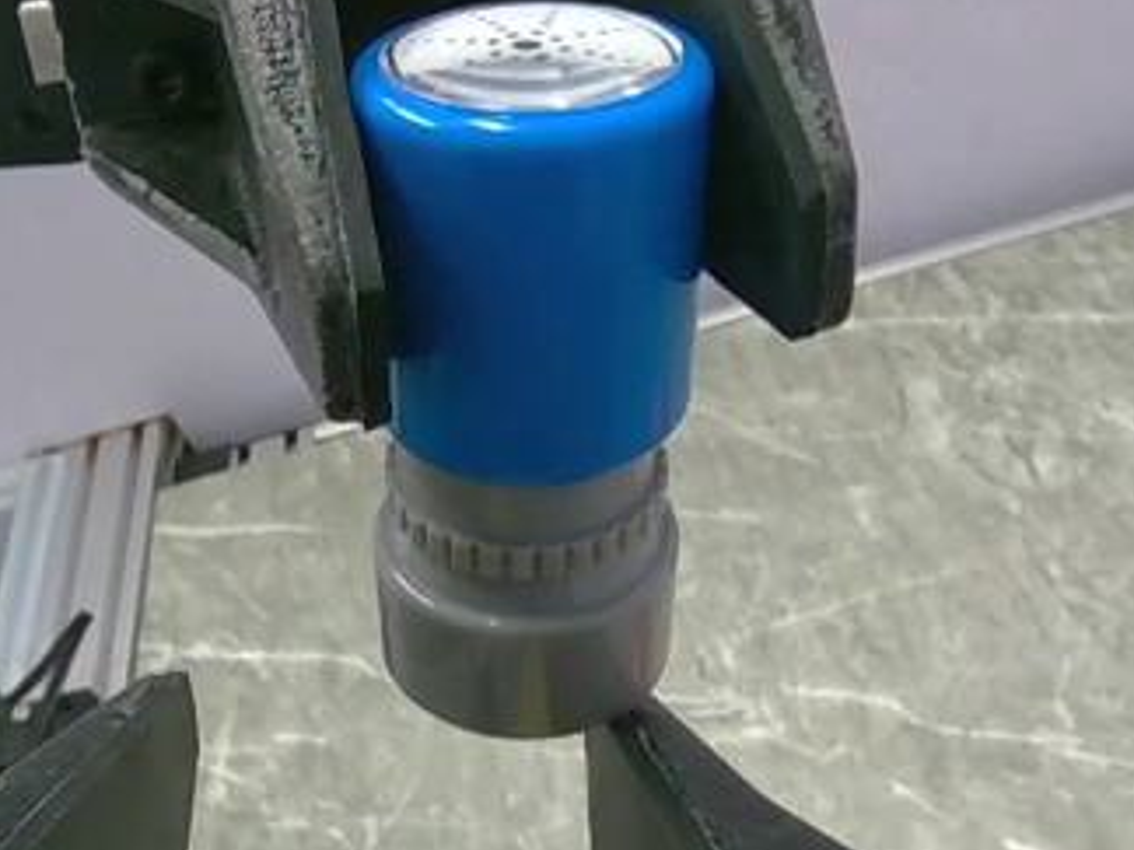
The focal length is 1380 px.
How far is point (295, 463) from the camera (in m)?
0.755
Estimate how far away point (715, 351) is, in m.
0.702
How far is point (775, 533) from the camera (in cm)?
61.4
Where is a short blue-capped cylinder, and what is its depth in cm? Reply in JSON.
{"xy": [533, 131], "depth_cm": 9.6}
